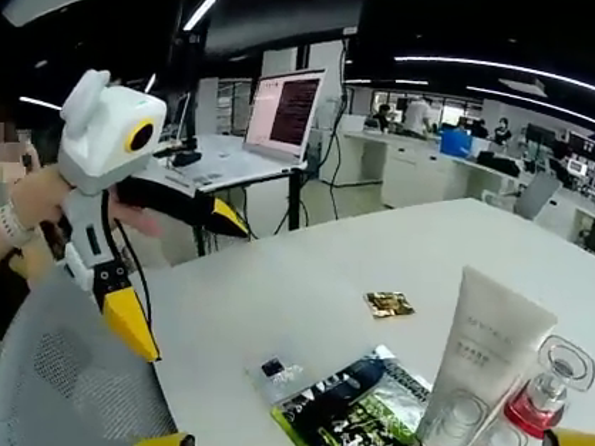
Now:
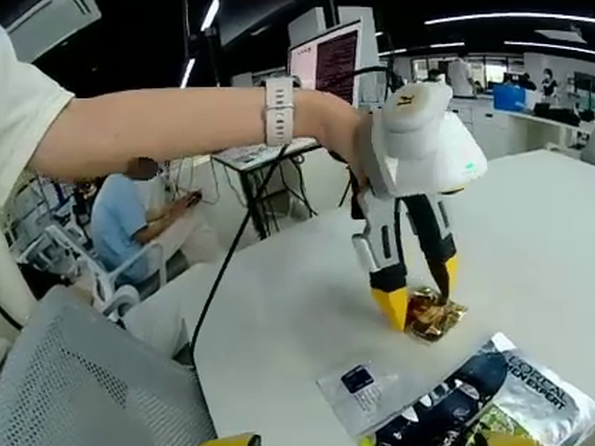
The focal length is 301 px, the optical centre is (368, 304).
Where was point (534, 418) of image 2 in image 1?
[400, 405]
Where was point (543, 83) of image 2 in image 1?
[496, 131]
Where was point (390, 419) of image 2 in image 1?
[294, 396]
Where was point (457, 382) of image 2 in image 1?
[345, 376]
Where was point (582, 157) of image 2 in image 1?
[515, 206]
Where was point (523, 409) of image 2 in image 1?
[392, 398]
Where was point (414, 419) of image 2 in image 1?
[311, 398]
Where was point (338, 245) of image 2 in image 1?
[270, 266]
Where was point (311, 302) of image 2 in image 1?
[243, 310]
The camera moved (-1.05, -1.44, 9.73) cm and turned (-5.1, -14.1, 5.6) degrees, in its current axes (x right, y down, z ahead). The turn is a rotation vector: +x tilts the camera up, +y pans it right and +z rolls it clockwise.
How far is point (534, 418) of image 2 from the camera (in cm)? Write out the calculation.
In image 1: (400, 405)
Lens distortion: too large to triangulate
Estimated depth ≈ 19.1 cm
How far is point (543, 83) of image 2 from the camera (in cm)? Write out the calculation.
In image 1: (496, 131)
Lens distortion: too large to triangulate
Estimated depth ≈ 346.8 cm
